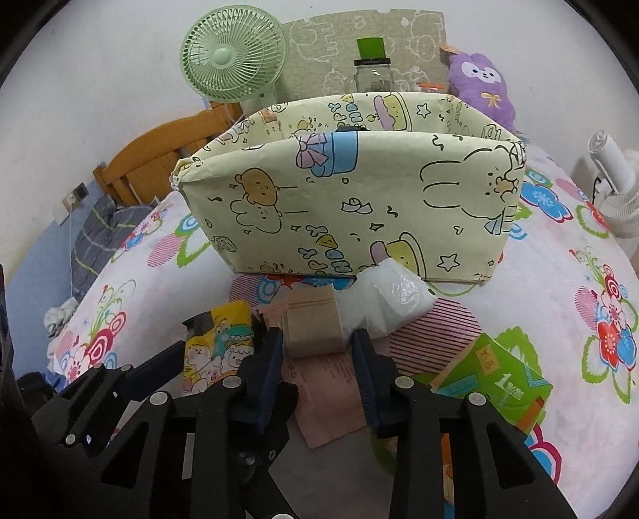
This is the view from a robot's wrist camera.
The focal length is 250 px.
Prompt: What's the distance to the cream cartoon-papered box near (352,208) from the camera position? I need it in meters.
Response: The depth is 0.119 m.

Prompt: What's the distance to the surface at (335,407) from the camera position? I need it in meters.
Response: The depth is 0.109 m.

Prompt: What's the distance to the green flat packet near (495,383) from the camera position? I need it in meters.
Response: The depth is 0.079 m.

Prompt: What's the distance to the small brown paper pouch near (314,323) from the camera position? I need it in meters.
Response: The depth is 0.120 m.

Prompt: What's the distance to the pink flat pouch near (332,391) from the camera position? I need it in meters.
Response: The depth is 0.113 m.

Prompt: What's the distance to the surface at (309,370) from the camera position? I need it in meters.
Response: The depth is 0.123 m.

